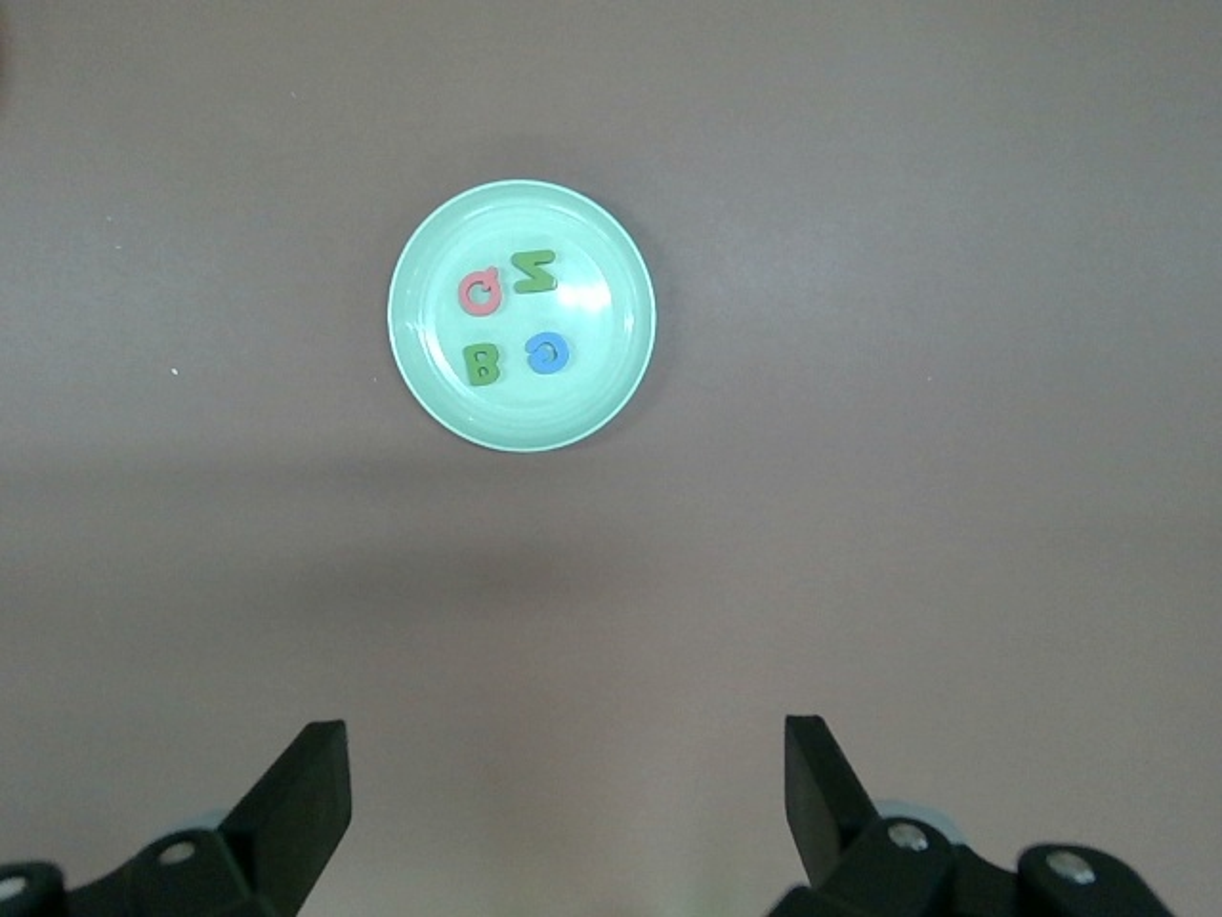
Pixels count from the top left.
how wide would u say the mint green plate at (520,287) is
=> 7.8 inches
